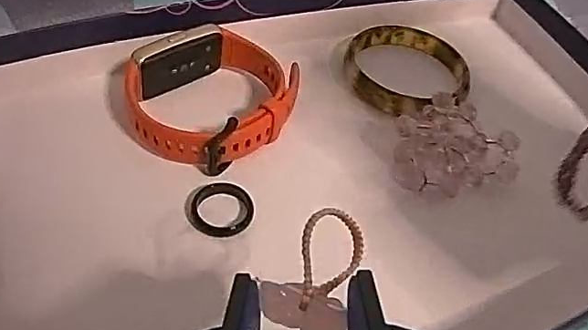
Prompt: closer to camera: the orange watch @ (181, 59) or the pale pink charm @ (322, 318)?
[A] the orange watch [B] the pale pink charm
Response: B

